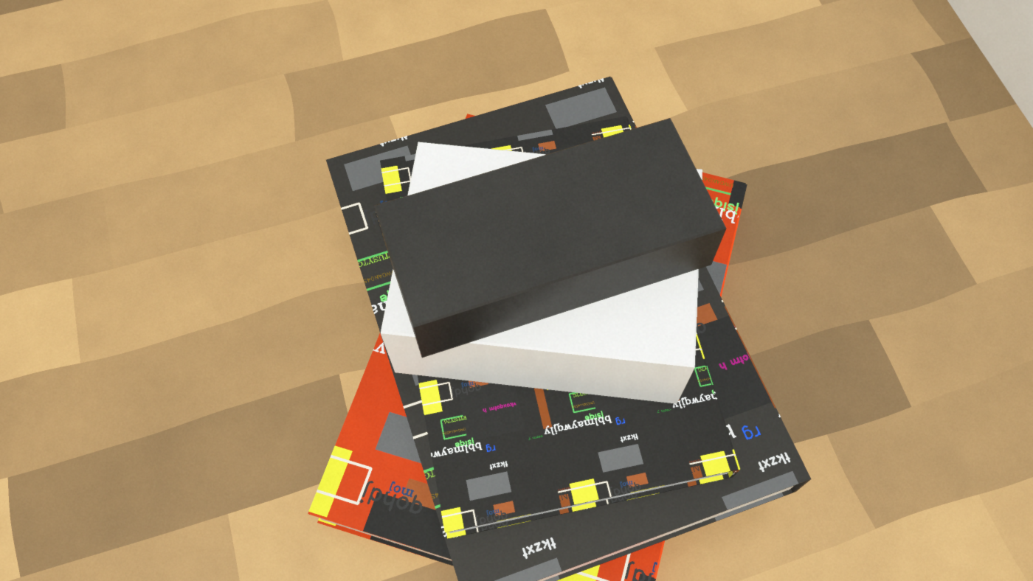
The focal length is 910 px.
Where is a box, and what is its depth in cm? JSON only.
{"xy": [548, 235], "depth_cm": 35.8}
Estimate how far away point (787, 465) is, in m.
0.419
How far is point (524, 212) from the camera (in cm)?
36.2
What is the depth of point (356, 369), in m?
0.493
